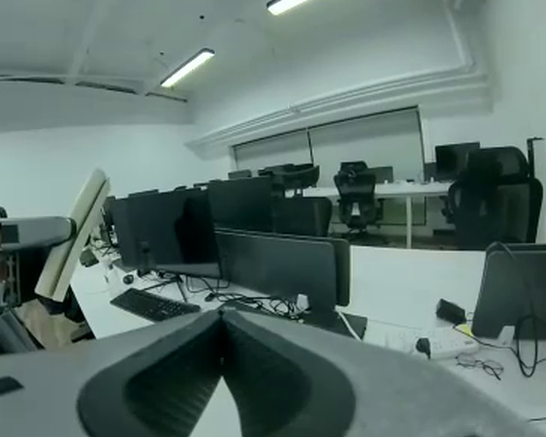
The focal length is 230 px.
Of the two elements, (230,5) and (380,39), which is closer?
(230,5)

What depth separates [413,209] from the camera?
3423 mm

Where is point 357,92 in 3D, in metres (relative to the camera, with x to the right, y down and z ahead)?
(1.181, -1.620, 2.751)

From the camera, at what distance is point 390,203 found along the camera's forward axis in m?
3.57

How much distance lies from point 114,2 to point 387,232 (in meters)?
5.09

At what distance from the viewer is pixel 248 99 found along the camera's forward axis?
4.14 metres

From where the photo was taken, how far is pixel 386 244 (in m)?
3.23

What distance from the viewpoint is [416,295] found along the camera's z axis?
79.2 centimetres

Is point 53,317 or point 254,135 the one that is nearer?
point 53,317

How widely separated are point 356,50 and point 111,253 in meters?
4.06

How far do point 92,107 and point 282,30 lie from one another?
380.1cm

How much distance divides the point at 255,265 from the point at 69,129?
4.40m

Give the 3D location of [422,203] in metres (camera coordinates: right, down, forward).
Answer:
(2.303, -0.197, 3.322)

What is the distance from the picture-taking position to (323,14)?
104.12 inches

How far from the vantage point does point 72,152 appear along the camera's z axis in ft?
9.52

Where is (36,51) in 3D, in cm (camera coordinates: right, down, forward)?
(-339.3, -253.4, 166.5)

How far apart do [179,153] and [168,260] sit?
15.174 ft

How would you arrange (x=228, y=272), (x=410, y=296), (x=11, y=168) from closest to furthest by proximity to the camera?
(x=410, y=296) < (x=228, y=272) < (x=11, y=168)

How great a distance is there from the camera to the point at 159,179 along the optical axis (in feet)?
14.50

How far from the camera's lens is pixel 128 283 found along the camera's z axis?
3.461 feet

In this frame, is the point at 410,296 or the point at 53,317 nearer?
the point at 410,296

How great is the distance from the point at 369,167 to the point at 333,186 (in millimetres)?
703

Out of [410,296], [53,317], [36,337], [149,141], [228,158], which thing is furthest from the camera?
[228,158]
